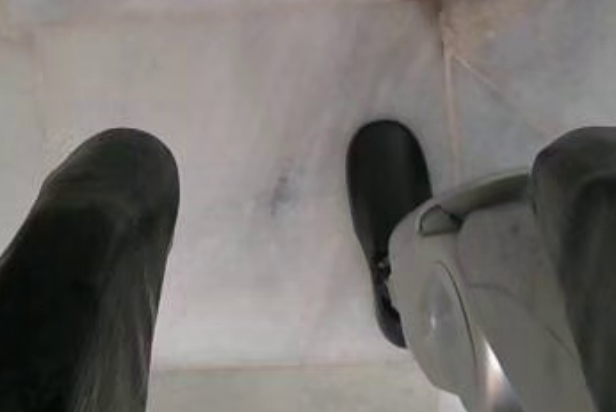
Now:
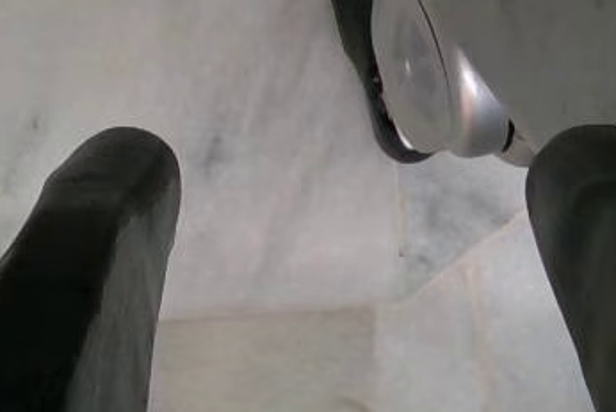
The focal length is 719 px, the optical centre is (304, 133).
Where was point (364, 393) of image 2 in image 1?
out of view
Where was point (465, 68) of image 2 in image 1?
moved
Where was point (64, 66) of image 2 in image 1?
[141, 105]
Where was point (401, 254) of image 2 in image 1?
hidden
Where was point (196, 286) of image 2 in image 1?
[257, 332]
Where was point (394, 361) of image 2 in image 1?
out of view
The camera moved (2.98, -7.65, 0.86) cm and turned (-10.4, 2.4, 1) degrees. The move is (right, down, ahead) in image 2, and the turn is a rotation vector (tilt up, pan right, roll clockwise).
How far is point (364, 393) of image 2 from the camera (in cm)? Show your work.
Same point in image 1: out of view, so can't triangulate
Estimated depth ≈ 66.3 cm
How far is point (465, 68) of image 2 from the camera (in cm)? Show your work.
Same point in image 1: it moved, so can't triangulate
Estimated depth ≈ 23.1 cm
